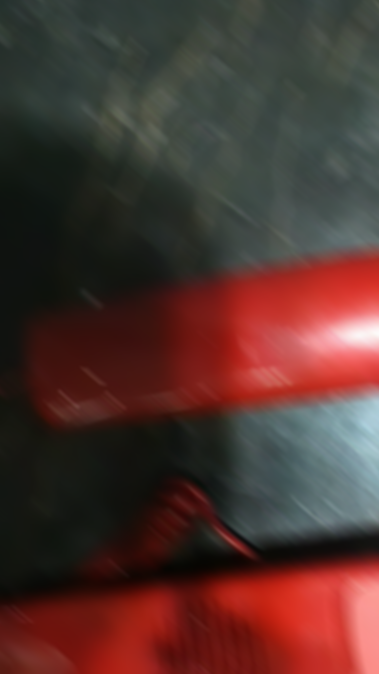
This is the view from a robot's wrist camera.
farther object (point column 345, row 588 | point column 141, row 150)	Point column 141, row 150
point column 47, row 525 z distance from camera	42.3 centimeters
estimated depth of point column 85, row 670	37.2 centimeters
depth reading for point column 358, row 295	36.6 centimeters
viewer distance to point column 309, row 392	37.1 centimeters
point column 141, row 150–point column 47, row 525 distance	15.4 centimeters
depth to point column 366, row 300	36.6 centimeters
